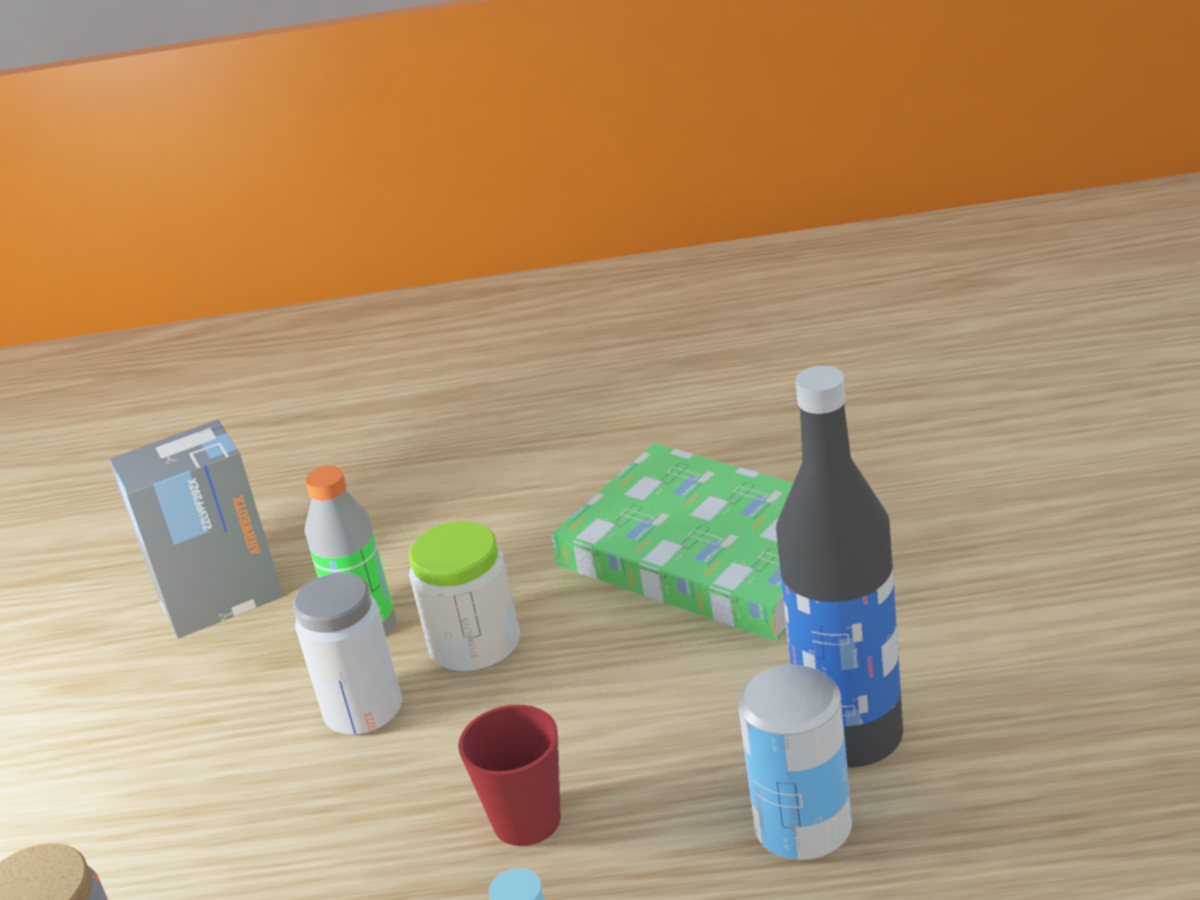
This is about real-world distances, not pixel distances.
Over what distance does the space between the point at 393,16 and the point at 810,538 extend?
900 mm

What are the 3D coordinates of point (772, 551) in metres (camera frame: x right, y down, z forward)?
(0.139, 0.082, 1.405)

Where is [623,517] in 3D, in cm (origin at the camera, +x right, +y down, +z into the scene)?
(2.0, 5.7, 147.4)

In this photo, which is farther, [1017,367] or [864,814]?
[1017,367]

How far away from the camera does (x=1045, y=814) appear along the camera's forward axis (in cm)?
117.4

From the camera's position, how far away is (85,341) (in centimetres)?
197.0

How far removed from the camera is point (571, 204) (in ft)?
6.293

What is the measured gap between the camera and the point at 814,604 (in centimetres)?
116.2

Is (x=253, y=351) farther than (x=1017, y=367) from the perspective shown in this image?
Yes

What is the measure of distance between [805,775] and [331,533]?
451mm

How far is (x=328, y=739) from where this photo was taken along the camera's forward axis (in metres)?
1.342

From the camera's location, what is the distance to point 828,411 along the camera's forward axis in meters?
1.101

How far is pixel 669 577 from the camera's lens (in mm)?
1403

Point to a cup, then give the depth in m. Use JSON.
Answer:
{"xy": [522, 791], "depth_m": 1.180}

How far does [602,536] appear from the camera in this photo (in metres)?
1.455

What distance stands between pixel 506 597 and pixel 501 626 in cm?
2.3

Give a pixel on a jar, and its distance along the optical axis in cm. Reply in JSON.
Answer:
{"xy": [347, 653], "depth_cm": 129.2}

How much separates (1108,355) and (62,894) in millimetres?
1047

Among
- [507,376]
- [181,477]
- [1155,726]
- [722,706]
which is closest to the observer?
[1155,726]
